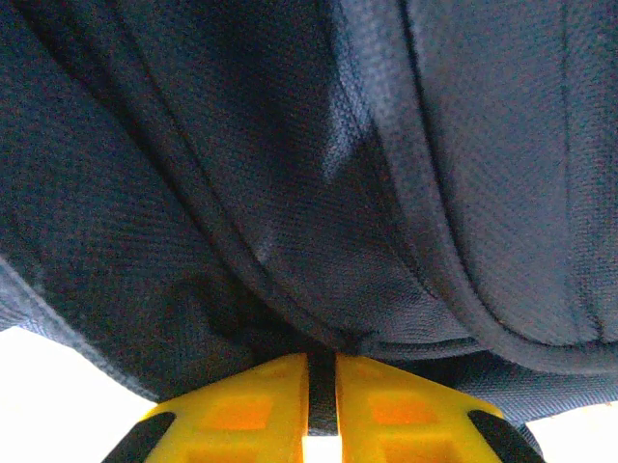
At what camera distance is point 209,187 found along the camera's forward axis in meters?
0.067

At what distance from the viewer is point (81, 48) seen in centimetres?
5.7

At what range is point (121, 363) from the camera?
2.48 inches

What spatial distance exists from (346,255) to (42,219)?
0.050m

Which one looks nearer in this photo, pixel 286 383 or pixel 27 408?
pixel 286 383

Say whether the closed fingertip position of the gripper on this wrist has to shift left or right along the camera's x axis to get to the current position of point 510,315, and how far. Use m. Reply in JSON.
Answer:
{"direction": "right", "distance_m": 0.033}

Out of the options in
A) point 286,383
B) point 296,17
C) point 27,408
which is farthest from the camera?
point 27,408

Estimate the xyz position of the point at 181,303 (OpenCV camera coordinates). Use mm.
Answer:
(-25, 13, 71)

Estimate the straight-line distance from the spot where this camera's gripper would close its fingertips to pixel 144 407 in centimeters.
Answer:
6.2

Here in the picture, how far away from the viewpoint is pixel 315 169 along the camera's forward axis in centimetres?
6.6

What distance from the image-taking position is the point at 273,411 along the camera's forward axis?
0.211 feet

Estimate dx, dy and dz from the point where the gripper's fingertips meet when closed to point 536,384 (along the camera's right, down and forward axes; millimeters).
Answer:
(57, 5, 5)

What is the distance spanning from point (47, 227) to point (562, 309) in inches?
3.38

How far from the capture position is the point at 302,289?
77mm

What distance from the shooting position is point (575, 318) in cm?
7.0

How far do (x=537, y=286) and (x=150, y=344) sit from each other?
0.224 ft

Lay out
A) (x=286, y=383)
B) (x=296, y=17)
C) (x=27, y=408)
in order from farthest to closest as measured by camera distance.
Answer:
(x=27, y=408), (x=286, y=383), (x=296, y=17)

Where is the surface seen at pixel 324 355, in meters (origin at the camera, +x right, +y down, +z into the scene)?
(0.003, 0.029, 0.090)

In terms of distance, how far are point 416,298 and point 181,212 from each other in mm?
49

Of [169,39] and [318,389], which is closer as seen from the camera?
[169,39]

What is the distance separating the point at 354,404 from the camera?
65mm

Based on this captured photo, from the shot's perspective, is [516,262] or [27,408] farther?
[27,408]

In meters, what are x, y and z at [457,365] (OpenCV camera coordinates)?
(0.038, 0.036, 0.101)

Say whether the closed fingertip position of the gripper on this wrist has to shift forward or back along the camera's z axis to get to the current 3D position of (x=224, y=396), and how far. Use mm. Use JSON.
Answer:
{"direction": "back", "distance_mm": 23}

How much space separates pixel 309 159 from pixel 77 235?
0.038m

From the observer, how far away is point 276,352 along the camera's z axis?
8.7 cm

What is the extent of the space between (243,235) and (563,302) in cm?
6.0
